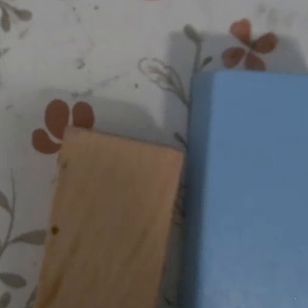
[request] From this vantage point, how far off is the tan block at (100,284)?
[reply] 87 mm
[request] Tell me the distance from the viewpoint to the surface at (5,189).
[reply] 94 mm
[request] Estimate the camera's range to the blue block at (265,221).
[reply] 91 mm
[request] Compute the depth of the surface at (24,229) in camera coordinates.
[reply] 96 mm
